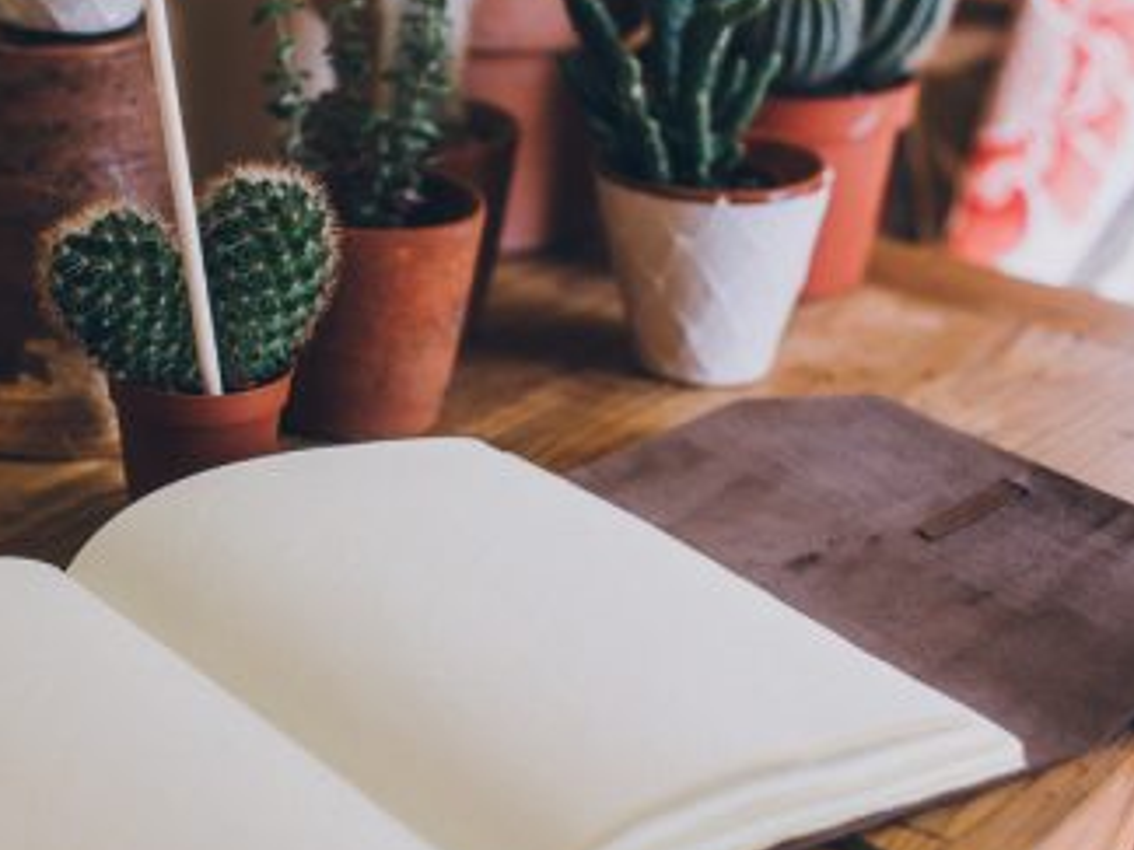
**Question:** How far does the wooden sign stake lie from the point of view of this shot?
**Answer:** roughly 872 millimeters

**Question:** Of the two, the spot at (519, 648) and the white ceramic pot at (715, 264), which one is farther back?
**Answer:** the white ceramic pot at (715, 264)

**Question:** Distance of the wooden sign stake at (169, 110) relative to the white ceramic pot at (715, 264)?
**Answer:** roughly 198 millimeters

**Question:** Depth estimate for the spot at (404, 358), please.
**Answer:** roughly 946 millimeters

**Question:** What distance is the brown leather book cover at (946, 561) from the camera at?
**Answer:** roughly 874 millimeters

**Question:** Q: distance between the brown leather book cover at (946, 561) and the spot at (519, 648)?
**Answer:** roughly 149 millimeters

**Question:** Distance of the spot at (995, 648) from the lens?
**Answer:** roughly 833 millimeters

